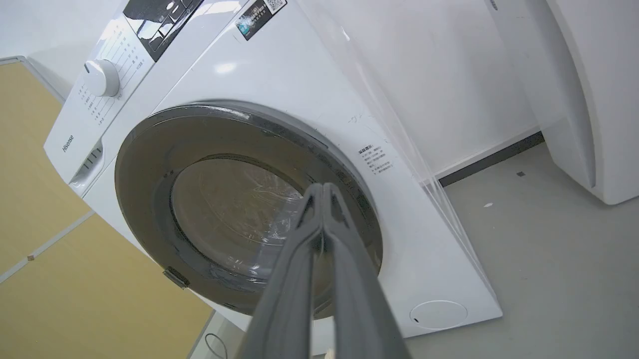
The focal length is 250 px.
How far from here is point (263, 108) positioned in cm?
33.6

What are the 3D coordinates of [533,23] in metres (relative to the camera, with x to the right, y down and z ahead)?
(0.361, -0.253, 0.391)

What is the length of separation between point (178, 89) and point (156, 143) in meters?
0.090

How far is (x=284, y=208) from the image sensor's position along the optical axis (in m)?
0.486

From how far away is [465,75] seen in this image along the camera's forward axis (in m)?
0.718

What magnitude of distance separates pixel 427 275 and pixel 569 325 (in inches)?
10.75

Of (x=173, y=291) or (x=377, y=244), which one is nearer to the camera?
(x=377, y=244)

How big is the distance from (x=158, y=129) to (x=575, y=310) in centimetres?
78.7

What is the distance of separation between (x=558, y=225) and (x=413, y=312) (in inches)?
16.10

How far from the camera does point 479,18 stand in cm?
64.1

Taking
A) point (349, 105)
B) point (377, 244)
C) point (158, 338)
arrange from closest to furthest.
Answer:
point (349, 105) → point (377, 244) → point (158, 338)

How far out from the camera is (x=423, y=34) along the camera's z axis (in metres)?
0.683

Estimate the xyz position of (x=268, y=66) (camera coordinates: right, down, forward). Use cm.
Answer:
(-6.2, -13.9, 31.0)

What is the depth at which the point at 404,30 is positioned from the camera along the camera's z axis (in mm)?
685

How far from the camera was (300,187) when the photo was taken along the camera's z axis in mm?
368

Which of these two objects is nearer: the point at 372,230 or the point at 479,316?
the point at 372,230

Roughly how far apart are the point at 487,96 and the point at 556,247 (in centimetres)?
45.3

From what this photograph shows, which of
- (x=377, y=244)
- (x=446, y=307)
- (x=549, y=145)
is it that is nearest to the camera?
(x=377, y=244)

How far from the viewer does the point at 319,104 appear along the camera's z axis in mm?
322

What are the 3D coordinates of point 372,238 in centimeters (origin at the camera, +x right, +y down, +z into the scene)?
(8.3, 9.5, 37.1)

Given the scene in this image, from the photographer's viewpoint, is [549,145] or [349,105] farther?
[549,145]

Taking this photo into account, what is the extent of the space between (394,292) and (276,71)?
46.5cm

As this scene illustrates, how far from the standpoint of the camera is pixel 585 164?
49.7 centimetres
